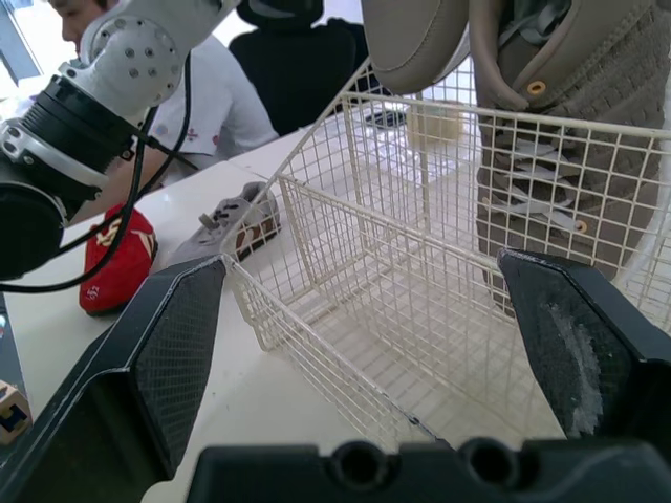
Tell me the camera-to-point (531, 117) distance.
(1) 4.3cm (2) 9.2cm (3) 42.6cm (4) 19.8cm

4

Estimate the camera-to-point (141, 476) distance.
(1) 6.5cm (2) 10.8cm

1

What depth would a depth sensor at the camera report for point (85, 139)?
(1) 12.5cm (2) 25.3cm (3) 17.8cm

2

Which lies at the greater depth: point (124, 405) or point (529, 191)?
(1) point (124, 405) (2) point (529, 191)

2

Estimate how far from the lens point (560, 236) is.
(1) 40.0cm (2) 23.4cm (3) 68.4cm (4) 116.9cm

2

